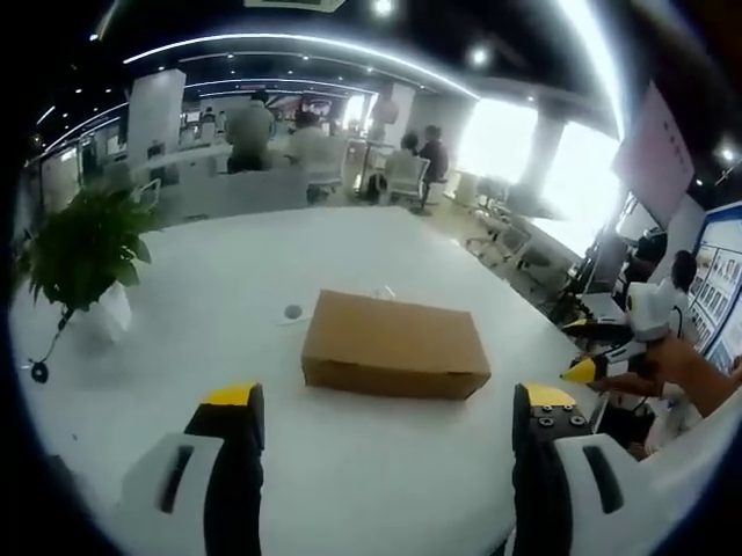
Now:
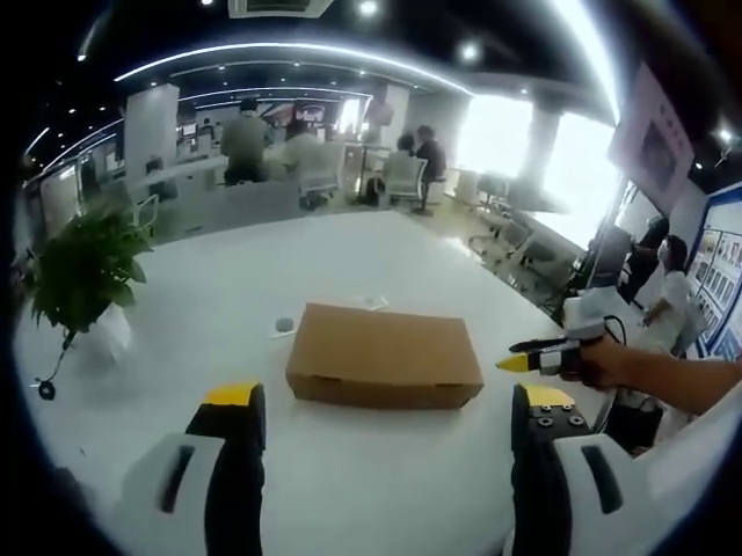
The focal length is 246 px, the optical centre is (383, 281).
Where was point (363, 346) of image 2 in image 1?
[377, 334]
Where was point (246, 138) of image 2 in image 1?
[251, 128]
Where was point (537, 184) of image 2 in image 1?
[536, 191]
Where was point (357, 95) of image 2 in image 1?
[362, 92]
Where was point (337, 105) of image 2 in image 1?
[342, 101]
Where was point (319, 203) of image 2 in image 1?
[319, 197]
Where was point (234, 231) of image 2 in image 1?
[240, 218]
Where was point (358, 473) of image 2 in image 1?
[369, 460]
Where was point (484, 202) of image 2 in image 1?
[482, 205]
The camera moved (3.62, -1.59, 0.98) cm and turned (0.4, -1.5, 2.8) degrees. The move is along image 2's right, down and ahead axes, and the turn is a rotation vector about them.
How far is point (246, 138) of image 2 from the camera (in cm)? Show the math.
Match in image 1: (251, 128)
Lens distortion: too large to triangulate
Depth ~ 184.6 cm
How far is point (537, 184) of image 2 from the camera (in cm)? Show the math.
Match in image 1: (536, 191)
Lens distortion: too large to triangulate
Depth ~ 350.6 cm
